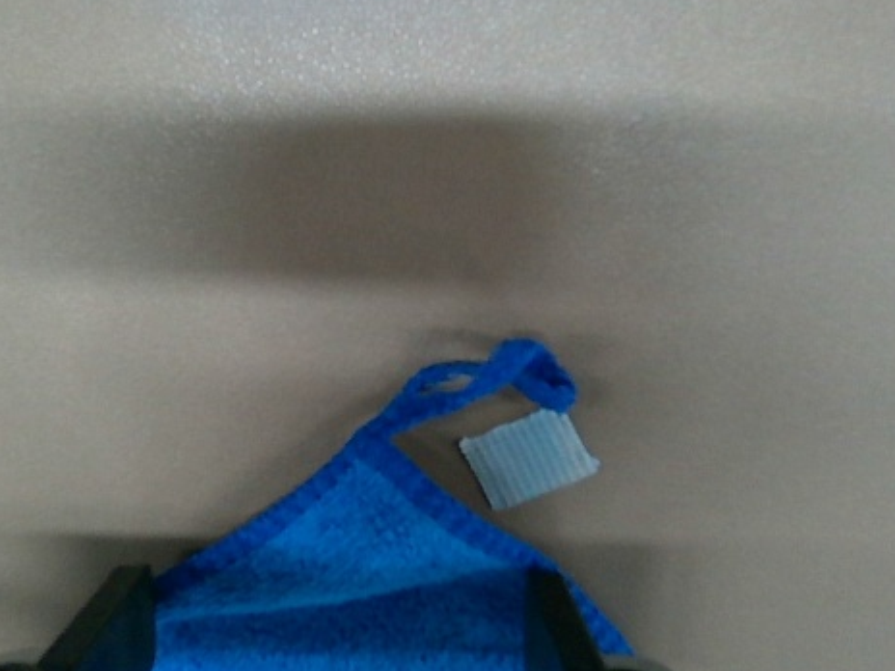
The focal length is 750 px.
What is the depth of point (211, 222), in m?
0.141
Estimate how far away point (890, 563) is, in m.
0.150
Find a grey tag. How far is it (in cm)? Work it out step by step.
Location: (529, 457)
Endpoints: (477, 478), (579, 437)
Size in the image = sqrt((579 - 477)^2 + (478 - 437)^2) = 110 px
True size ≈ 2.2 cm
Distance from the camera = focal length * true size / size in the image = 750 * 2.2 / 110 = 15.0 cm
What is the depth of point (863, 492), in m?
0.147
